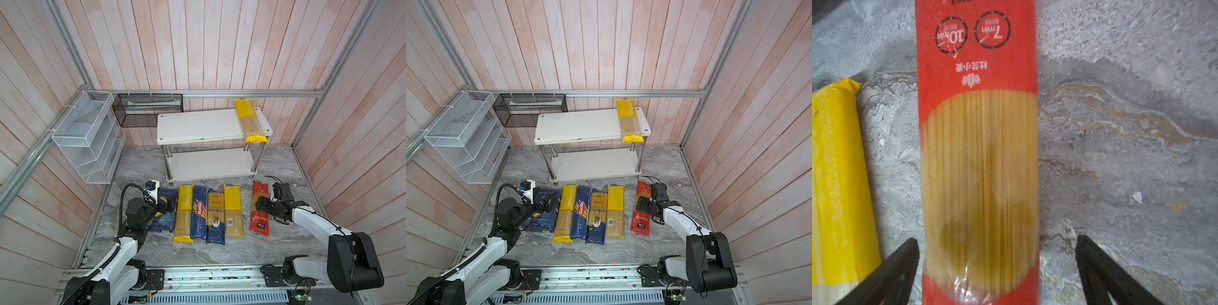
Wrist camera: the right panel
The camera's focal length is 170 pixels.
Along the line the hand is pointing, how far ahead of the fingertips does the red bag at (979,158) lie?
0.019 m
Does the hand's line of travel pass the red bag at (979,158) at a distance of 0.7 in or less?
no
